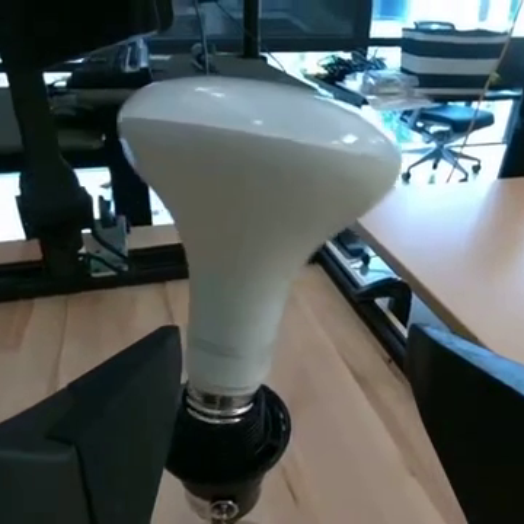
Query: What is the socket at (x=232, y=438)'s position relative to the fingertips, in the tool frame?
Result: 2 centimetres left / 7 centimetres down / 4 centimetres forward.
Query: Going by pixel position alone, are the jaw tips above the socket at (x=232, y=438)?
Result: Yes.
